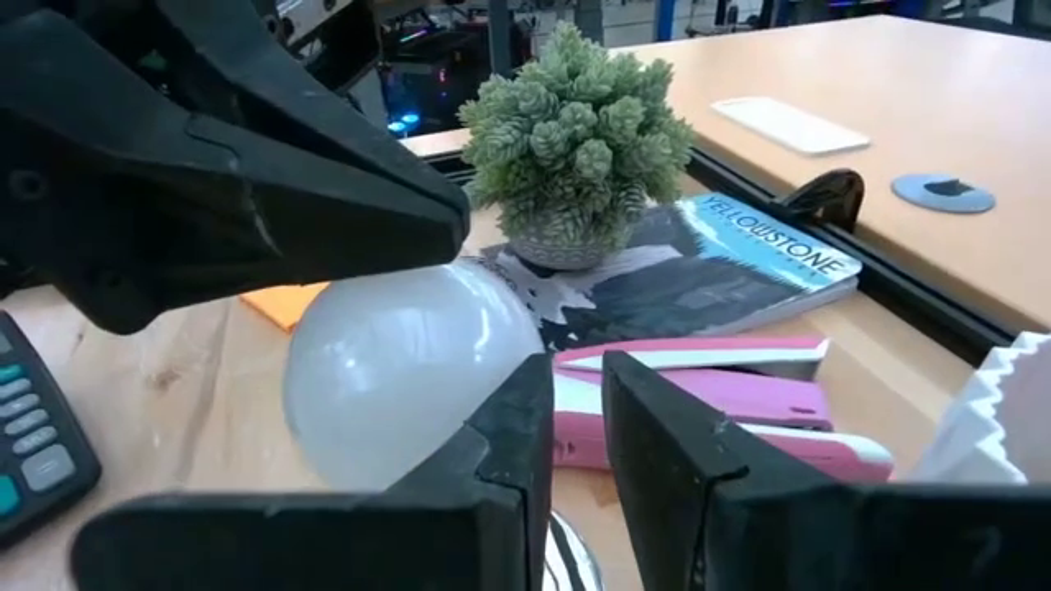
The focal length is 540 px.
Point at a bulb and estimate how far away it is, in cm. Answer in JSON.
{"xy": [414, 337], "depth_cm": 12.2}
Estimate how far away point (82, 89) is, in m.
0.09
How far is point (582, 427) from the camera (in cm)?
23.8
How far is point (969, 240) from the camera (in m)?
0.40
